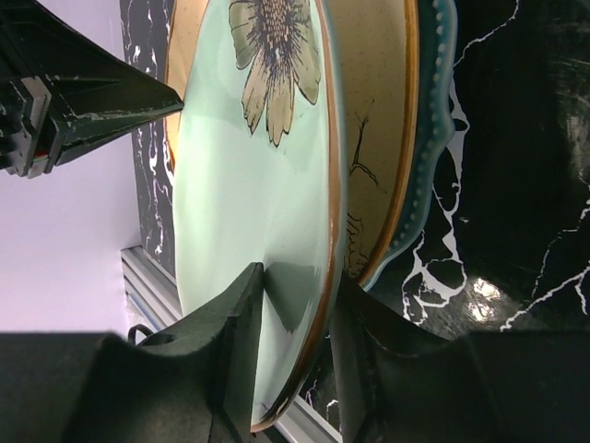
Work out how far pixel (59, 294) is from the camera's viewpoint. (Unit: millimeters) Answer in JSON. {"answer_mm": 510}
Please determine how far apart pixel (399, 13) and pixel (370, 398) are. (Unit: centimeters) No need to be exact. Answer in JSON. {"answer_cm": 11}
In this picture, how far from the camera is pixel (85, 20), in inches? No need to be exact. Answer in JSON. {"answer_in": 17}
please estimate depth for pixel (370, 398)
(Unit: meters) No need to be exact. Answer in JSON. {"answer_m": 0.06}
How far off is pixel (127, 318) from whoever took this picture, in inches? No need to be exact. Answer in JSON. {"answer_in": 23}
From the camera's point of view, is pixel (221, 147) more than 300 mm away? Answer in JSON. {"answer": false}
